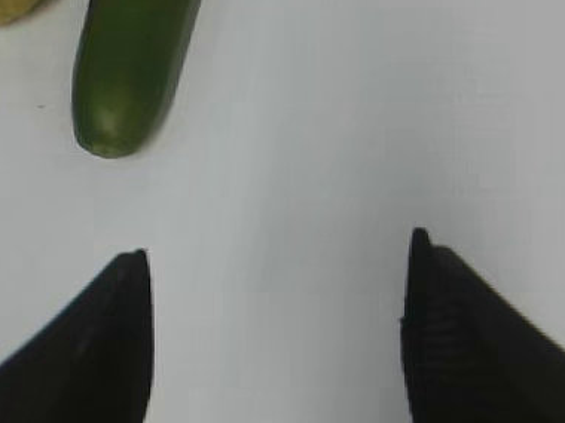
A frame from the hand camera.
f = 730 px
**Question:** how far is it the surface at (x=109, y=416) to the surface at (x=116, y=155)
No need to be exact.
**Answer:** Approximately 26 centimetres

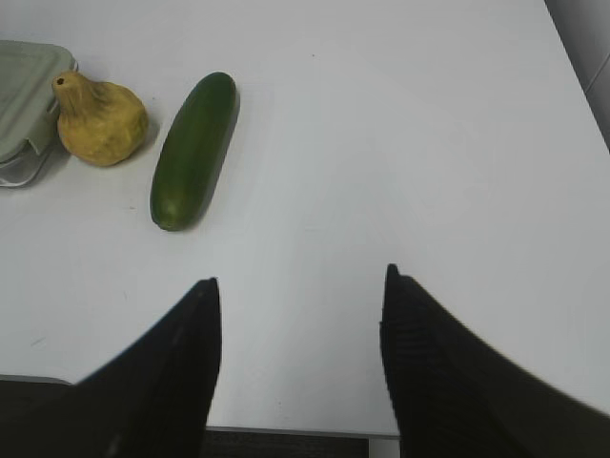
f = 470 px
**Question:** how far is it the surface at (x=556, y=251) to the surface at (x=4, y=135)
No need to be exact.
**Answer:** Approximately 46 centimetres

